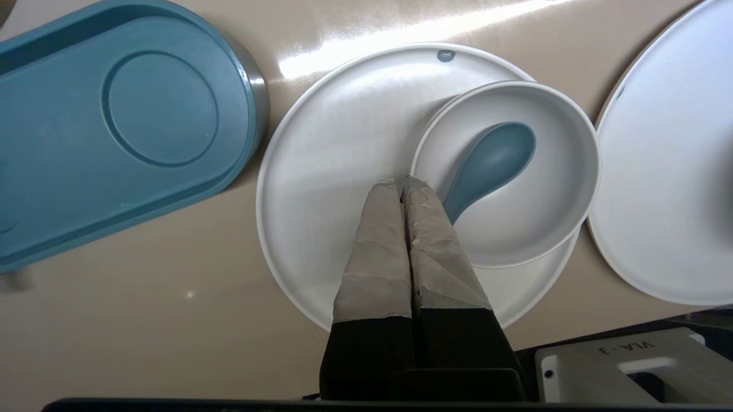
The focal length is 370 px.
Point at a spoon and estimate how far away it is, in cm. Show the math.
Pixel: (497, 159)
Edge pixels: (447, 192), (532, 130)
Apparent size = √((532 − 447)² + (192 − 130)²) = 105 px
Real size ≈ 6.7 cm
Distance = focal length × real size / apparent size = 370 × 6.7 / 105 = 23.6 cm
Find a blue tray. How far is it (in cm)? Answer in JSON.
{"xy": [136, 106], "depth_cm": 23.3}
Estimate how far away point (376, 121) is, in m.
0.261
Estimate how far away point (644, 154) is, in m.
0.272
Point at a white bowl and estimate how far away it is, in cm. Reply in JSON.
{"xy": [520, 222], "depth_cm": 25.9}
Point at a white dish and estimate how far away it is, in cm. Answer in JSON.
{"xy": [662, 209], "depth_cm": 28.7}
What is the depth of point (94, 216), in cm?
26.0
